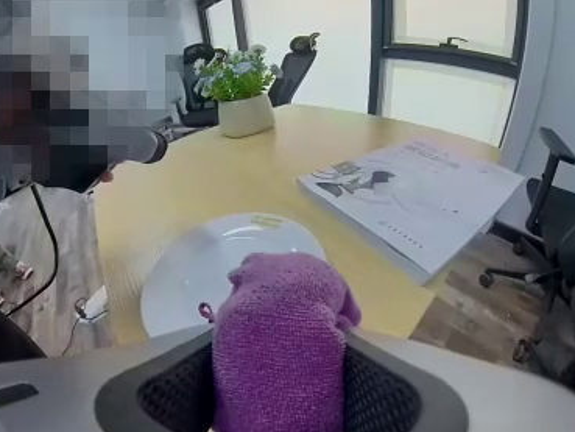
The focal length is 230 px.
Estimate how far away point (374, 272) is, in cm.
18.1
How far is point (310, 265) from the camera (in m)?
0.10
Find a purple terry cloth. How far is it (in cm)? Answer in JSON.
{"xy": [282, 322], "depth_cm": 7.3}
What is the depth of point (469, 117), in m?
1.21
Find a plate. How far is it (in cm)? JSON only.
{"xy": [197, 262], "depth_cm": 20.4}
